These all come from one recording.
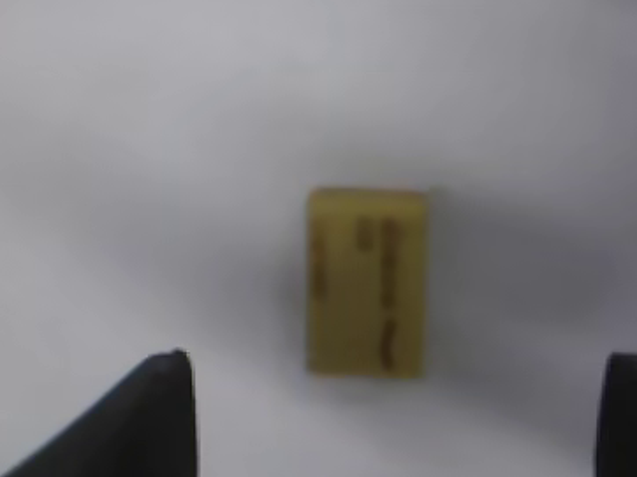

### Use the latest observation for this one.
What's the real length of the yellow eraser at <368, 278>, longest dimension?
Around 33 mm.

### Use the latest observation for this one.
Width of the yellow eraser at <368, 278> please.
Around 20 mm.

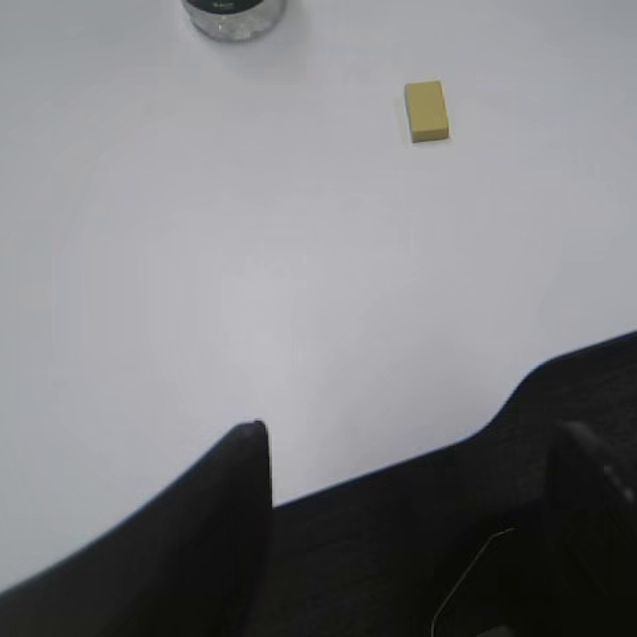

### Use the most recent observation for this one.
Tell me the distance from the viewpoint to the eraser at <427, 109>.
Around 371 mm.

